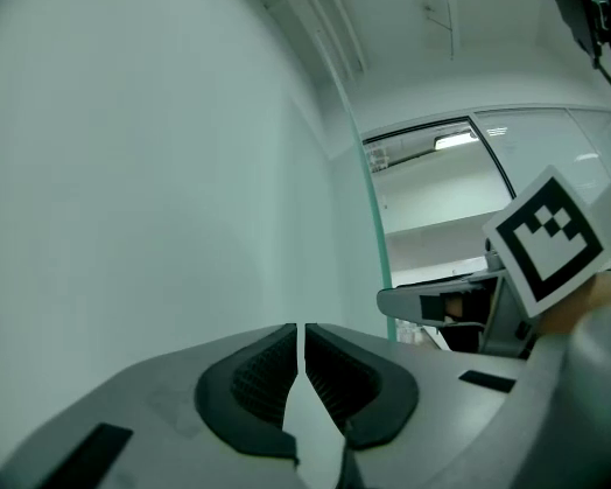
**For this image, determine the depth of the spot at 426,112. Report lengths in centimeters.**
That's 102.4 centimeters.

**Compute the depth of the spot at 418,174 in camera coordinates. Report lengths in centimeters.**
Close to 265.5 centimeters.

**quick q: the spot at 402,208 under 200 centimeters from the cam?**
no

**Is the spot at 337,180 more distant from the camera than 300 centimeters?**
no

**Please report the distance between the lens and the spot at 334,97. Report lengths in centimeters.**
Somewhere near 146.8 centimeters.

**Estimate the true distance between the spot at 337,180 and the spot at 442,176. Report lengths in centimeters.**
Approximately 251.2 centimeters.

